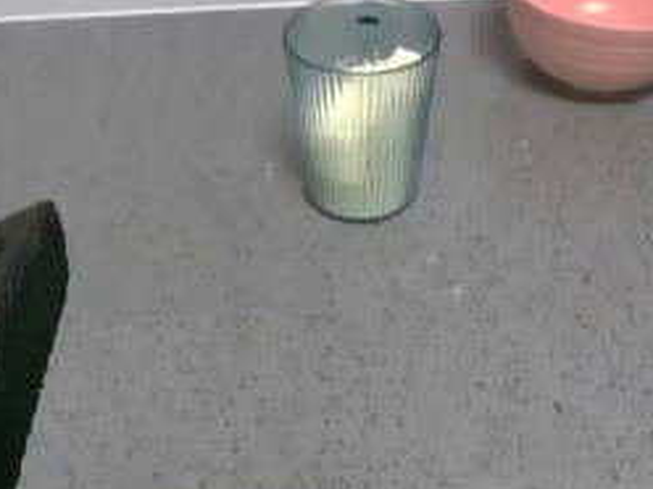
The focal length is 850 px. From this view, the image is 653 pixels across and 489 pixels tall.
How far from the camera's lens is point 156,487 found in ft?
1.258

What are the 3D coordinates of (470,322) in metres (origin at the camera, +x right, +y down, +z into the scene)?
(0.076, 0.041, 0.451)

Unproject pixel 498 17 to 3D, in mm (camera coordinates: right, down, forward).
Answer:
(134, -177, 673)

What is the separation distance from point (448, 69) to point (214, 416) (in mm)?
330

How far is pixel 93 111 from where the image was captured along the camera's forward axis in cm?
60.1

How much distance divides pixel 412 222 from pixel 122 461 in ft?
0.717

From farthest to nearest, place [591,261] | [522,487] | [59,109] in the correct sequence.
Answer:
[59,109], [591,261], [522,487]

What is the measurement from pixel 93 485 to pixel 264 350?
0.355 ft

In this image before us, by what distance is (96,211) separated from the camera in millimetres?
523

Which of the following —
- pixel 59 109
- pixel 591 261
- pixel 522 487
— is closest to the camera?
pixel 522 487

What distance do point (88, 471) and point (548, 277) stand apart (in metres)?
0.263

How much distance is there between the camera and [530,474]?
1.261 ft

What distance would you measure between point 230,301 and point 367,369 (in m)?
0.088

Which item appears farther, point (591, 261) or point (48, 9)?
point (48, 9)

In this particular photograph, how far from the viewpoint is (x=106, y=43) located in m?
0.667

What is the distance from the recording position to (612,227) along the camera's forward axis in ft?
1.637

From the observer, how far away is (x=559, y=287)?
46.7 cm

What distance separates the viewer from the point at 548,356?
1.418 ft

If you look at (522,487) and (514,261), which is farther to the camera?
(514,261)

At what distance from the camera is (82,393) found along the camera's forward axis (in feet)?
1.389

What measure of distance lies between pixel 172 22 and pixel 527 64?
281 mm

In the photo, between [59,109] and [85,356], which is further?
[59,109]

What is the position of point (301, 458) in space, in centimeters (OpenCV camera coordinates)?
(-1.2, 10.0, 39.3)
